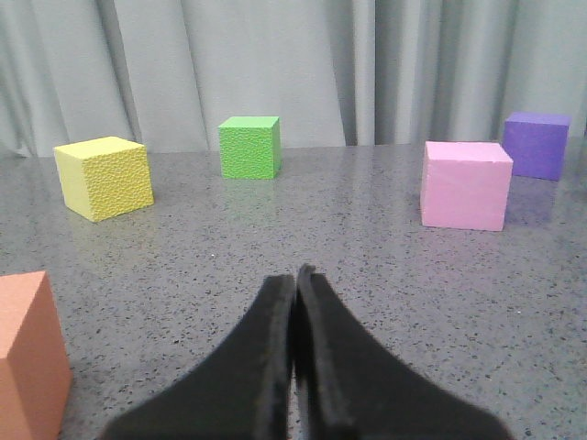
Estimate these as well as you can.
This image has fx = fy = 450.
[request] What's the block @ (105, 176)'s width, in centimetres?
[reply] ~8.3 centimeters.
